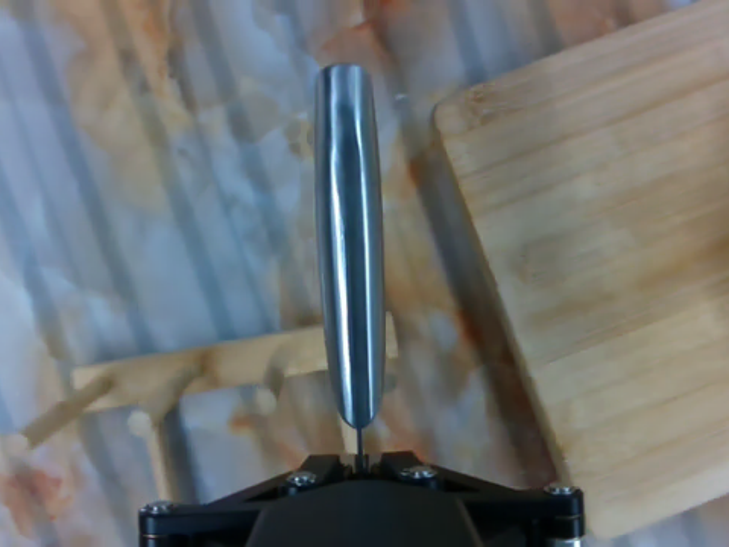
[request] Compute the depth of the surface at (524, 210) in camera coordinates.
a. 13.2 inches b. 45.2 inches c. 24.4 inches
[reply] a.
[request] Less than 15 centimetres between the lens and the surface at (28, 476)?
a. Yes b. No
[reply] b.
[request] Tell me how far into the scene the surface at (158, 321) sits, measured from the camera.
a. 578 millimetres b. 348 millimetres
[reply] b.
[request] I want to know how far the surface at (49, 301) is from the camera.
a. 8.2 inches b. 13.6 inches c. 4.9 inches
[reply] b.
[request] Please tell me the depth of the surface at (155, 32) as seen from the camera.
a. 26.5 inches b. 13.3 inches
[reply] b.
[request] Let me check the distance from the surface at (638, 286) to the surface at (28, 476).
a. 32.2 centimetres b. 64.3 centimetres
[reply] a.
